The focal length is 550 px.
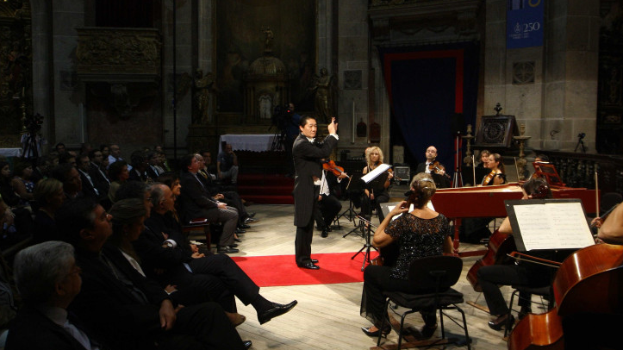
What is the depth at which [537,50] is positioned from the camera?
10.8 meters

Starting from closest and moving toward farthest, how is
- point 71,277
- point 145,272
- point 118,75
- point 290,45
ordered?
point 71,277 → point 145,272 → point 118,75 → point 290,45

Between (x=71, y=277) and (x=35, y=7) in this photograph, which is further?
(x=35, y=7)

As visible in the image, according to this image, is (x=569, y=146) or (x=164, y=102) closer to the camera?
(x=569, y=146)

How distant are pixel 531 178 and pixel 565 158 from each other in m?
5.16

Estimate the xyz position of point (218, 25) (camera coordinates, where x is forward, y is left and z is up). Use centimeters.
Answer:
(1408, 242, 388)

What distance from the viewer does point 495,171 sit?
6.80 metres

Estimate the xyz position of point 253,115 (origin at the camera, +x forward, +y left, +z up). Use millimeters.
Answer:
(14130, 1496, 1550)

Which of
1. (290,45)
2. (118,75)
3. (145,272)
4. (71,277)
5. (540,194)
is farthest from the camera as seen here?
(290,45)

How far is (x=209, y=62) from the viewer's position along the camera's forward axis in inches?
528

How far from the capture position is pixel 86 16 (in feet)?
42.1

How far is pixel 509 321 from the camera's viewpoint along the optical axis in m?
4.19

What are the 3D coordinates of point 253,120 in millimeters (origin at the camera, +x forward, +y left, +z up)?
(14087, 1492, 1411)

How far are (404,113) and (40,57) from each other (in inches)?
342

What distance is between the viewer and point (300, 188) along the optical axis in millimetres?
6083

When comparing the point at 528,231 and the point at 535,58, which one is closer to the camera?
the point at 528,231

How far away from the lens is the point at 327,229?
8.17 meters

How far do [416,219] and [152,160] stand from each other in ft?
20.5

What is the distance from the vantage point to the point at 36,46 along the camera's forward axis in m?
12.7

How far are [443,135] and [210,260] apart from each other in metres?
9.23

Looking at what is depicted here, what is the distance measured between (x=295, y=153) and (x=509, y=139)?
6006 millimetres

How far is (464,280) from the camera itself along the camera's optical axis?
5.90 m

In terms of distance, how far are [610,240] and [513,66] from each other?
9464 mm
